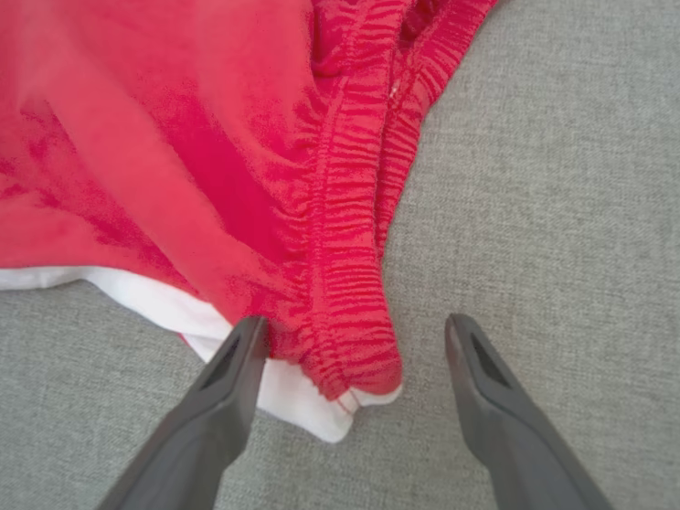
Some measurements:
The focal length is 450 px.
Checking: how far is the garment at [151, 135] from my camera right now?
Close to 0.138 metres.
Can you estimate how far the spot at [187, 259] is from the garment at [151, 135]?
It comes to 0.044 metres.
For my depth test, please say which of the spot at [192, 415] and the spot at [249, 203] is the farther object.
The spot at [249, 203] is the farther one.
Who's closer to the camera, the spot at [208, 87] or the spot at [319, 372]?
The spot at [319, 372] is closest.
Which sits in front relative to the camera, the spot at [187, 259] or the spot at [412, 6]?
The spot at [187, 259].
